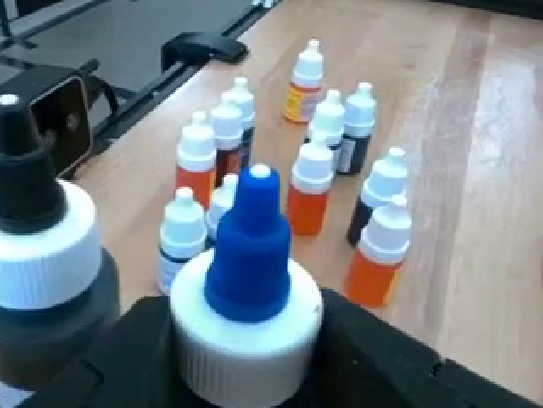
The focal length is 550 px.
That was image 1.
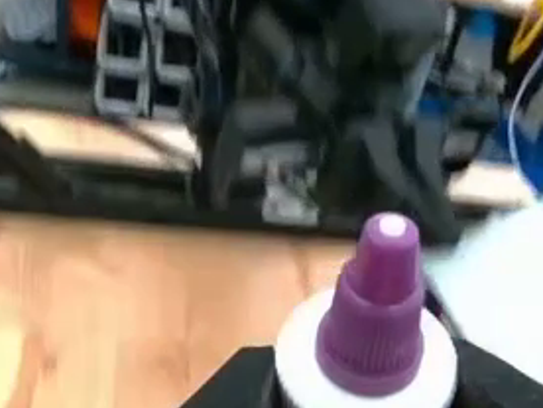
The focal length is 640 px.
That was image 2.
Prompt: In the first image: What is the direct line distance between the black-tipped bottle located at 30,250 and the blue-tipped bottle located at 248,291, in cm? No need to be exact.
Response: 4cm.

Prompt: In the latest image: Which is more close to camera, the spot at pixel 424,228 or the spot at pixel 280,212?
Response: The spot at pixel 424,228.

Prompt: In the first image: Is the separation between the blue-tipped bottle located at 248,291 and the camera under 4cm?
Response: No.

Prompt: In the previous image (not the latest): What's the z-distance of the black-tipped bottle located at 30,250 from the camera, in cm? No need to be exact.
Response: 10cm.

